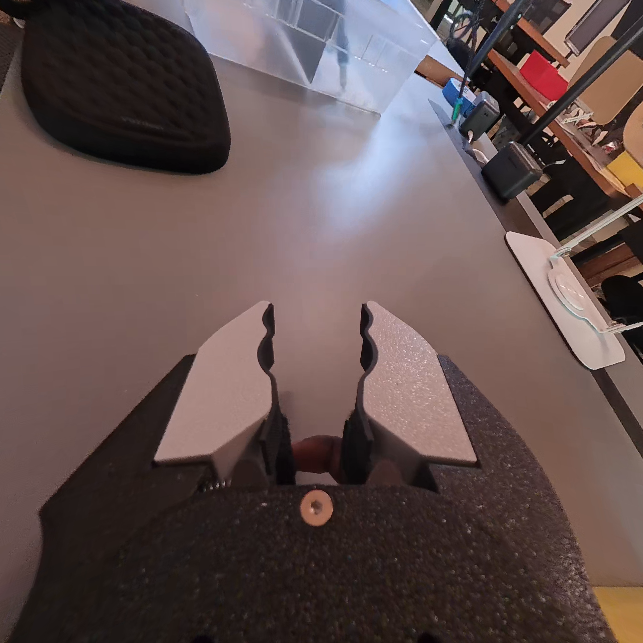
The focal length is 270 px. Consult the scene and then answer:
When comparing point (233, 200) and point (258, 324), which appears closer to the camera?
point (258, 324)

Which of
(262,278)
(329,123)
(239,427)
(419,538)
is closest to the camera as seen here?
(419,538)

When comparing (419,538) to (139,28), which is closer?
(419,538)

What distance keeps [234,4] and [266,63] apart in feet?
0.194

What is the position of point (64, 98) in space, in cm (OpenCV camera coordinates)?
(-15.8, -13.7, 16.6)

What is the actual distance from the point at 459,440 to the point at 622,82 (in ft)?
6.936

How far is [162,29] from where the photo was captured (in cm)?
23.8

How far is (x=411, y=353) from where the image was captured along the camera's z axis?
0.309 feet

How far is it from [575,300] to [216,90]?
525mm

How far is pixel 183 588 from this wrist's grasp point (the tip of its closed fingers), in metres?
0.116

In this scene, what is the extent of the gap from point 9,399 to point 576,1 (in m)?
5.856

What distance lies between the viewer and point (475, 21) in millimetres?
1037

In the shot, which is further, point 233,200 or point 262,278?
point 233,200

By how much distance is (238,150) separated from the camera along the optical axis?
0.245 meters

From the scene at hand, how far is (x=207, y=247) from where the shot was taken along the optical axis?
0.615 feet

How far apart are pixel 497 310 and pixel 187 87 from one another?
0.376 metres

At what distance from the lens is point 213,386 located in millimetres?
80

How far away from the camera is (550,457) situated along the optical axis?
0.245 m

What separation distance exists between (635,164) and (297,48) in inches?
74.59

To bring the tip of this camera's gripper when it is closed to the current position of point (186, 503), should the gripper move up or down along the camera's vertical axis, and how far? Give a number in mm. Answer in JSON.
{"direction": "down", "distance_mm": 42}

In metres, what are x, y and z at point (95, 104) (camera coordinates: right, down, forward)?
(-0.145, -0.140, 0.174)

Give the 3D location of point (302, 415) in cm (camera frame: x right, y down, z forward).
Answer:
(-1.2, 5.8, 16.5)

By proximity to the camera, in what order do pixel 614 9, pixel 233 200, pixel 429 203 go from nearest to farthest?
pixel 233 200, pixel 429 203, pixel 614 9

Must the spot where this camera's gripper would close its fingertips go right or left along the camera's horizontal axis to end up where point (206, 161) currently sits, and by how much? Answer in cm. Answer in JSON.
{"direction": "left", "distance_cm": 8.7}

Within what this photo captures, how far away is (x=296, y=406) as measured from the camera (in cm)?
16.6

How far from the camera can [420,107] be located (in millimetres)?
519

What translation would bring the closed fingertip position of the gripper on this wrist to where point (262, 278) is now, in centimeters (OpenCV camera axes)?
(-4.1, -2.3, 5.1)
